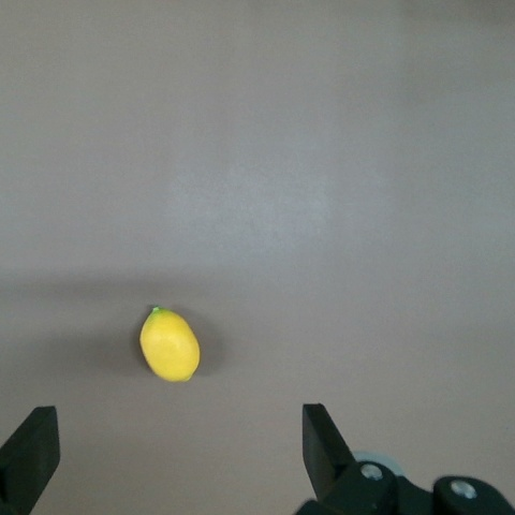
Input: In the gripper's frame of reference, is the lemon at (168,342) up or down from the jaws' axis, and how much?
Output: The gripper should go 0.069 metres down.
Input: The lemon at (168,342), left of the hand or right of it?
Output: Left, no doubt.
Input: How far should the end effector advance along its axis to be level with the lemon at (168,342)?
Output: Around 0.298 metres forward.
